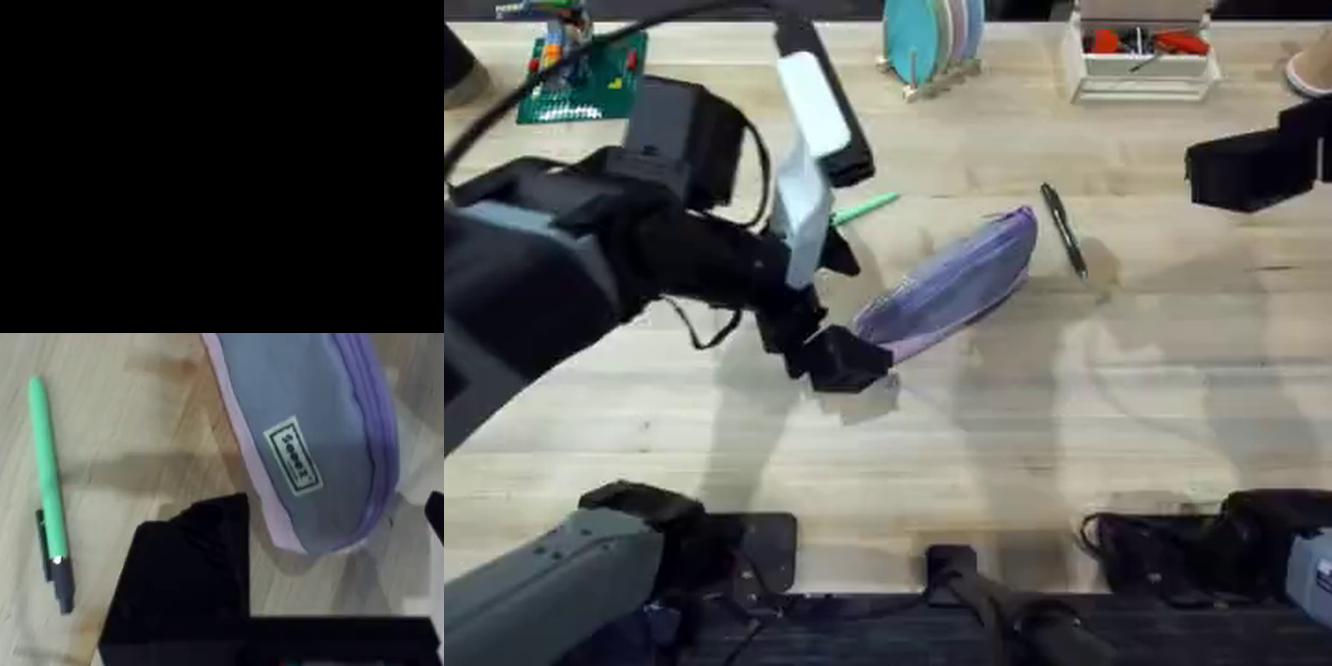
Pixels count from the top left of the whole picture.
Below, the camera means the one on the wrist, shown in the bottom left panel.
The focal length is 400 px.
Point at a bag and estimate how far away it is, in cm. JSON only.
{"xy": [308, 439], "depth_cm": 20.1}
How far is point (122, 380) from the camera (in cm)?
26.2
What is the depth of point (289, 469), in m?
0.215
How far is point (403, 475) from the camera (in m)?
0.278
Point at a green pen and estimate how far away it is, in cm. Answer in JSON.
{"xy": [47, 488], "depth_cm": 24.4}
